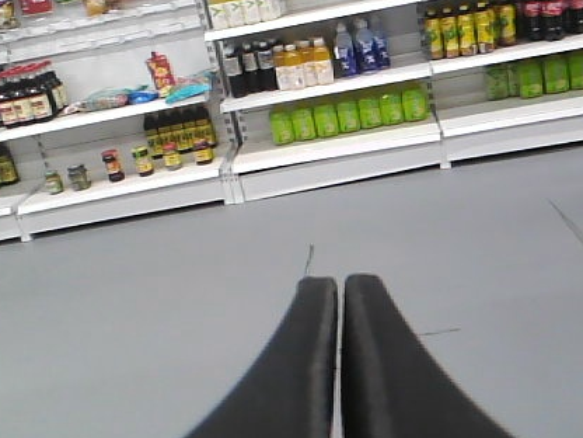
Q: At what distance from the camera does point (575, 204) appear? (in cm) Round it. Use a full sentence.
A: In this image, the depth of point (575, 204) is roughly 228 cm.
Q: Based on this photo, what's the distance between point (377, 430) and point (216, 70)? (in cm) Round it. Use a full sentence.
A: The straight-line distance between point (377, 430) and point (216, 70) is 312 cm.
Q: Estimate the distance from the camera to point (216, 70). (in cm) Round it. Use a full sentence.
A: The camera sees point (216, 70) at a depth of 310 cm.
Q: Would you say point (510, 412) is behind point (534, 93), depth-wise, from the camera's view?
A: nope
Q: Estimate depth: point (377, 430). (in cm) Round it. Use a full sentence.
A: The camera's distance to point (377, 430) comes out to 8 cm.
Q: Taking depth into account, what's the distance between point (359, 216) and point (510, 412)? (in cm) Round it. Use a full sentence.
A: The distance of point (359, 216) from point (510, 412) is about 118 cm.
